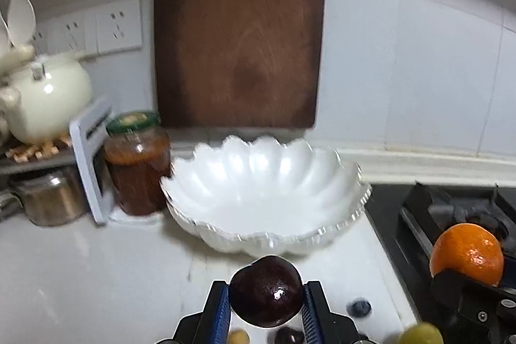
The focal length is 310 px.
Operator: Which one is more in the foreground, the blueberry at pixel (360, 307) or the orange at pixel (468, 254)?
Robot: orange
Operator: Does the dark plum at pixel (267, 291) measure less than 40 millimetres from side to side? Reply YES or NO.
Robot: YES
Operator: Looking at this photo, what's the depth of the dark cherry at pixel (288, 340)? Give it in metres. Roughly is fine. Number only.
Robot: 0.27
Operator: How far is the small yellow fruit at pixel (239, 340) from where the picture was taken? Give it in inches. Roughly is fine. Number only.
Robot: 11
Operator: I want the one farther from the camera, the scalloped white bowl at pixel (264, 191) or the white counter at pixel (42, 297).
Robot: scalloped white bowl
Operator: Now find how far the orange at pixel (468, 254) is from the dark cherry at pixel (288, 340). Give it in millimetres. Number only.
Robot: 184
